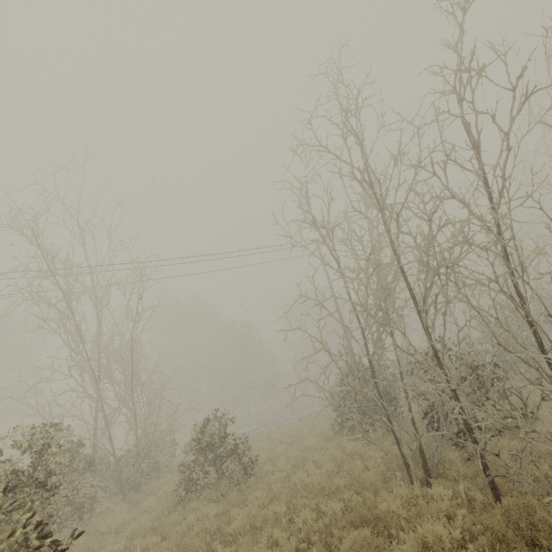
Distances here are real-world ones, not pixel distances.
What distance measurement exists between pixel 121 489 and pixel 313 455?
8625 mm

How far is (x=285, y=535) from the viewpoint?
596cm

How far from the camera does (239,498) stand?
28.7ft

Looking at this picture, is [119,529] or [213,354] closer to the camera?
[119,529]

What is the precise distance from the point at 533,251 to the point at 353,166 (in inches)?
183

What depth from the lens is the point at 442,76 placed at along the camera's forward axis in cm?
541

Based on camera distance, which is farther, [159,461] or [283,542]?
[159,461]

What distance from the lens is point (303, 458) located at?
34.6ft

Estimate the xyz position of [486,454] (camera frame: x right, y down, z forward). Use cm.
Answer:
(420, 356, 552)

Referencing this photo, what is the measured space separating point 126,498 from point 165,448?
4.07 metres

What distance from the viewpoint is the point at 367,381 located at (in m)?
13.9

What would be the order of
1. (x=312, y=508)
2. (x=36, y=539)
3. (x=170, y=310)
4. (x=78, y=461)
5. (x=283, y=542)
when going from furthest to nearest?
(x=170, y=310)
(x=78, y=461)
(x=312, y=508)
(x=283, y=542)
(x=36, y=539)

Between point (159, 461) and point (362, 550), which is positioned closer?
point (362, 550)

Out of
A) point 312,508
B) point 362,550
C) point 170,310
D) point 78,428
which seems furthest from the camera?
point 170,310

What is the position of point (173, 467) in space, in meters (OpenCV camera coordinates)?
(-5.54, 10.36, 14.97)

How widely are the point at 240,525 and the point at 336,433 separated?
7.29 m

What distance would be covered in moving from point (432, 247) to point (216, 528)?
8740 mm

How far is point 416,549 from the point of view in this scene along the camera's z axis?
459 centimetres

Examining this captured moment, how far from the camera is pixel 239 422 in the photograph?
30.0 m

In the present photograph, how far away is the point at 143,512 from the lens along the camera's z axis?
33.3 ft

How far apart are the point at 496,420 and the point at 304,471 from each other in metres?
7.56

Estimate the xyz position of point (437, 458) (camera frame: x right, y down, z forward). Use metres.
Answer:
(4.41, 4.97, 7.52)
